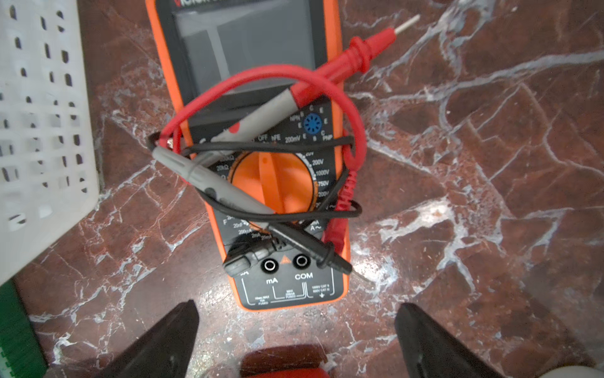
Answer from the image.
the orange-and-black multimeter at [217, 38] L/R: Left.
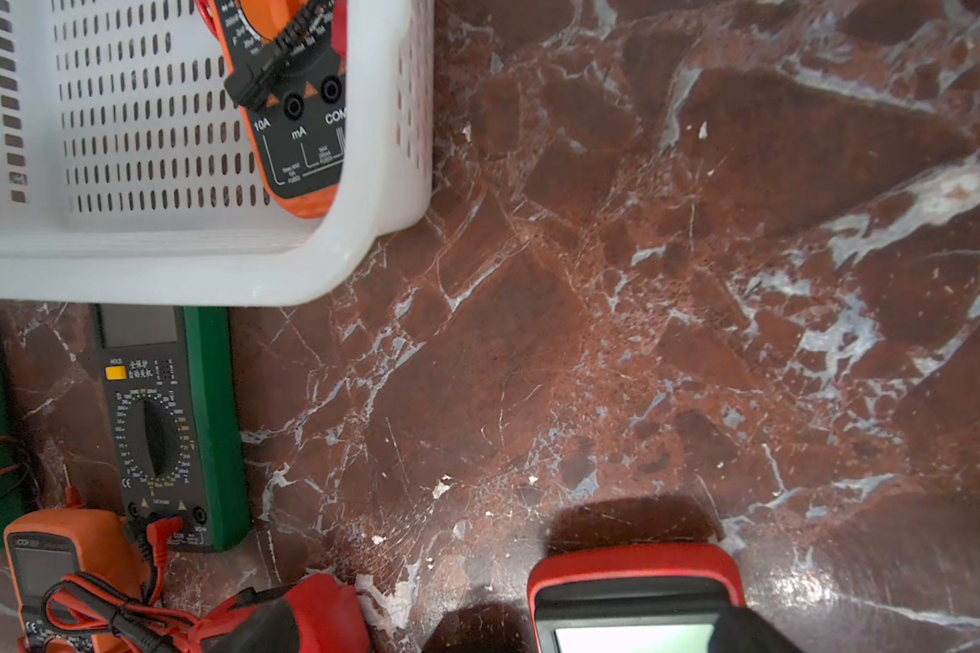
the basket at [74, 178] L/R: Left.
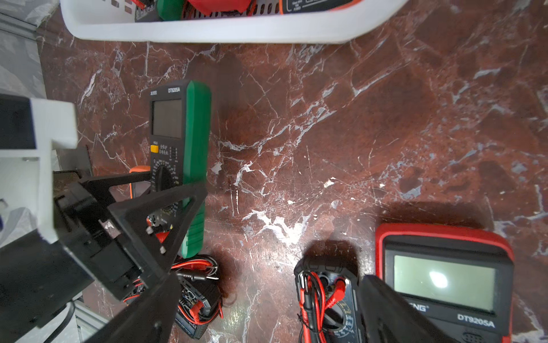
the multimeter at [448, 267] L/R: Right.
